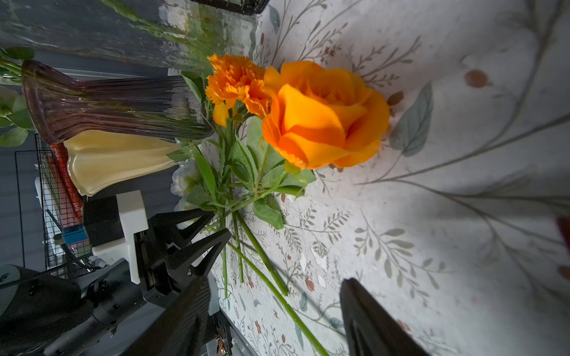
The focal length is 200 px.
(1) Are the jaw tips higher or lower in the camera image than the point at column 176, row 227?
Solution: lower
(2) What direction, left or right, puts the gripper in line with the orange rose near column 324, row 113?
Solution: right
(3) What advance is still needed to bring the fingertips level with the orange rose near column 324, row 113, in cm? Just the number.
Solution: 3.1
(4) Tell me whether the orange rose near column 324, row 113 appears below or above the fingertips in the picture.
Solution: above
